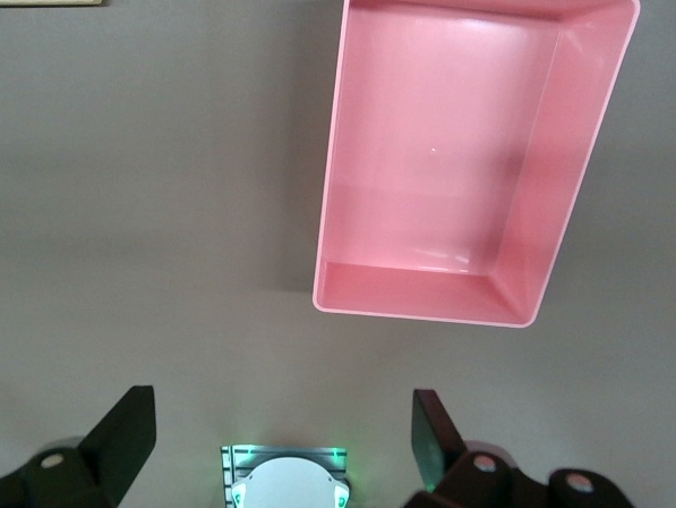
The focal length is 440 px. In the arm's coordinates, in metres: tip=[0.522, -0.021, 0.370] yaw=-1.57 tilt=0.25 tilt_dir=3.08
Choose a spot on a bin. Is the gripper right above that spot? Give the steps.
Bin: at (585, 135)
Where the gripper would land: (308, 174)
Gap right in the picture ~ 0.258 m
Gap up in the picture ~ 0.056 m
Picture right, in the arm's axes = (cos(yaw), sin(yaw)) = (cos(-1.57), sin(-1.57)) = (0.001, -1.000)
Picture up, in the arm's axes = (-sin(yaw), cos(yaw)) = (1.000, 0.001)
Move = gap right * picture right + gap up * picture up = 0.258 * (0.001, -1.000) + 0.056 * (1.000, 0.001) = (0.056, -0.258) m
New position = tip + move = (0.522, -0.021) + (0.056, -0.258) = (0.578, -0.279) m
Length of the move = sqrt(0.056**2 + (-0.258)**2) = 0.264 m
Lined up (within 0.02 m)? 0.264 >= 0.02, so no
